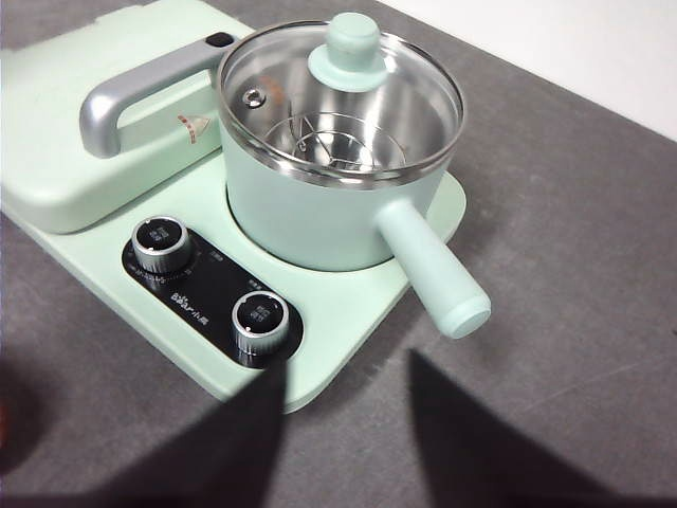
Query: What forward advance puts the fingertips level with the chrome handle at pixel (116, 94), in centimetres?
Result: about 21.1 centimetres
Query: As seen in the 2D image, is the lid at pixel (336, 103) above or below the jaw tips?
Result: above
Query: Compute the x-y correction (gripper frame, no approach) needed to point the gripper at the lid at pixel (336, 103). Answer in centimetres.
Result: left 0.7 centimetres; up 5.1 centimetres
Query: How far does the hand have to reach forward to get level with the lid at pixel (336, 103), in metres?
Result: about 0.213 metres
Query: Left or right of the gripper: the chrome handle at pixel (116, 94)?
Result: left
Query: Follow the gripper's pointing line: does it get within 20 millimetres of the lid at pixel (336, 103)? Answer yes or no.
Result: no
